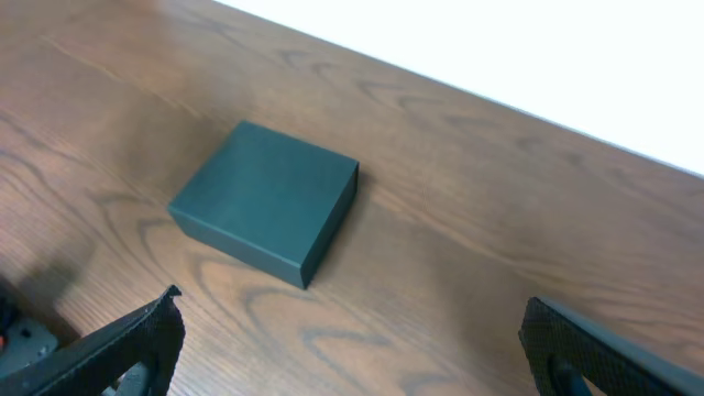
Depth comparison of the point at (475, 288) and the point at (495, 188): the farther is the point at (495, 188).
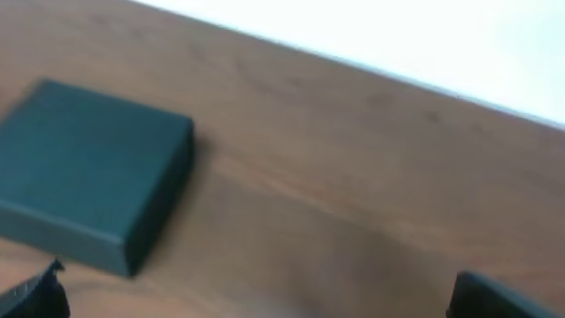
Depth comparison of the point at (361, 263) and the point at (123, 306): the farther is the point at (361, 263).
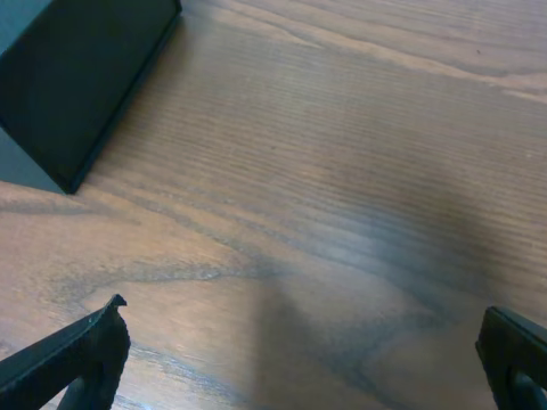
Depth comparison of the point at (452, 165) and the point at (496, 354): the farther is the point at (452, 165).
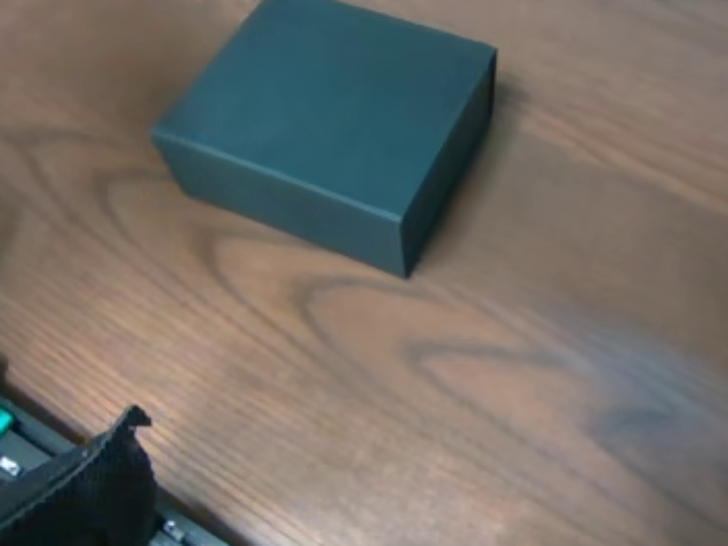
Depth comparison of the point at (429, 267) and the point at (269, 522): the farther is the point at (429, 267).
